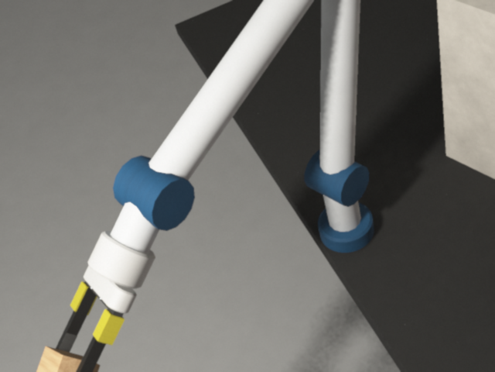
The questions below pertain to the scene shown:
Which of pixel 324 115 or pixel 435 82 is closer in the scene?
pixel 324 115

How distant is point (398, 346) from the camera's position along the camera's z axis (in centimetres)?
130.4

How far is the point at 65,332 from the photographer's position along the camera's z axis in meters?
1.123

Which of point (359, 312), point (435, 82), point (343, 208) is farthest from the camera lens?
point (359, 312)

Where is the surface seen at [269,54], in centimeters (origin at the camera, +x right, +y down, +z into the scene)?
(2.8, -16.5, 109.2)

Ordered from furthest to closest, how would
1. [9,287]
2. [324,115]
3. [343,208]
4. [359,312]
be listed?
[9,287]
[359,312]
[343,208]
[324,115]

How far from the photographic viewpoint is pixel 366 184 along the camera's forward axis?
4.514ft

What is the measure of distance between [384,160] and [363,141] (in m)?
0.066

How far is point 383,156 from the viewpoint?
1.578 m

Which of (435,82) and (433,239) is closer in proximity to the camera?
(433,239)

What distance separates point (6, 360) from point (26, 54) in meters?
1.317

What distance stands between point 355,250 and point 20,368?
3.671ft

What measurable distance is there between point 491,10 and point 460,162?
35.0cm

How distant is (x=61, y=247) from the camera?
8.032ft

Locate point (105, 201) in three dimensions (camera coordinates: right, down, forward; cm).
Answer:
(-41.4, 4.4, 254.0)

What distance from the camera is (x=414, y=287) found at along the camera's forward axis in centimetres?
137.0

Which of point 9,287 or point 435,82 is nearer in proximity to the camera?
point 435,82

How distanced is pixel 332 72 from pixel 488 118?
31.8cm

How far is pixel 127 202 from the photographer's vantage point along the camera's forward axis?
1.073 meters

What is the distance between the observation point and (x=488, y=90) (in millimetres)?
1355

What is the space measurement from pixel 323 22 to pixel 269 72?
23.94 inches

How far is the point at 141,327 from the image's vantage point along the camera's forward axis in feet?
7.216

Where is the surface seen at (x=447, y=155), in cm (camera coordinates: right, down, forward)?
(35.5, -5.4, 154.4)
